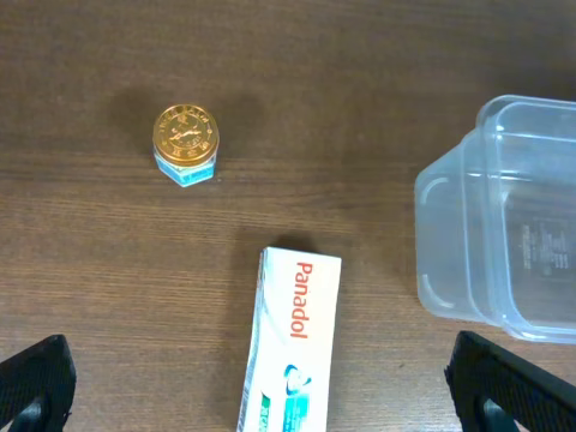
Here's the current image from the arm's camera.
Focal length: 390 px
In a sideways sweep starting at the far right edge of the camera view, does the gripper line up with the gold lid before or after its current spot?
after
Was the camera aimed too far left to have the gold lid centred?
no
